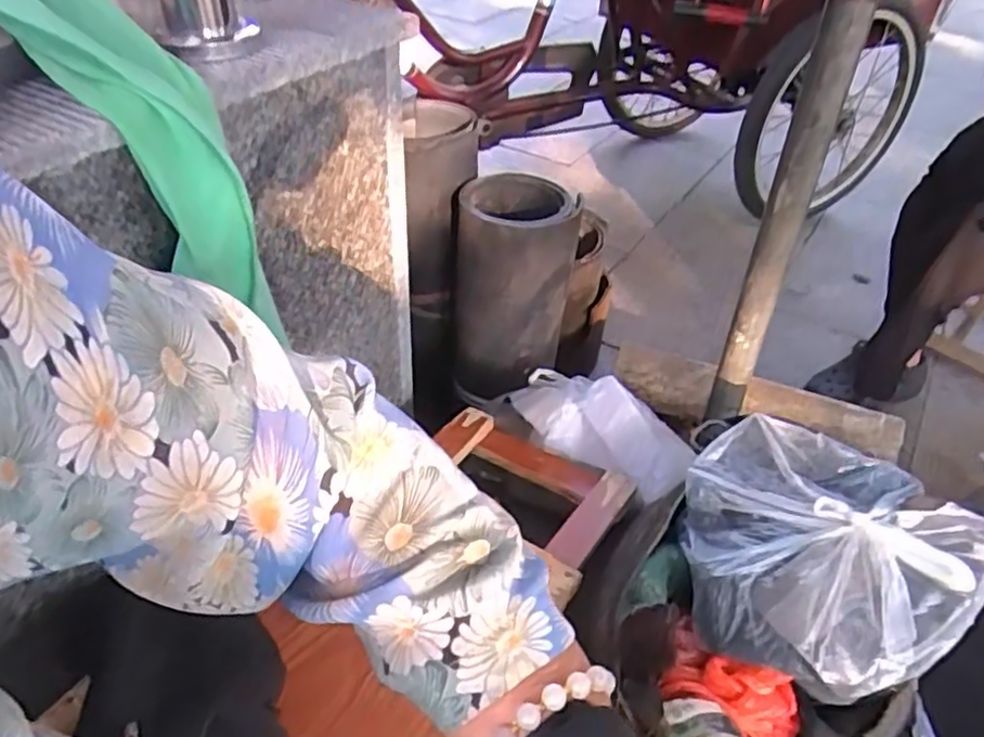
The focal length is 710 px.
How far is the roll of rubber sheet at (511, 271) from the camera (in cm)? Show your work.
Opposite edges: (512, 172), (499, 396)
True size ≈ 29.2 cm
Size in the image = √((512 − 499)² + (396 − 172)²) = 224 px
Distance from the camera = focal length × true size ÷ size in the image = 710 × 29.2 ÷ 224 = 92.6 cm
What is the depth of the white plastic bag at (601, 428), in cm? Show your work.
Opposite edges: (533, 372), (668, 492)
True size ≈ 20.4 cm
Size in the image = √((668 − 533)² + (492 − 372)²) = 181 px
Distance from the camera = focal length × true size ÷ size in the image = 710 × 20.4 ÷ 181 = 80.0 cm
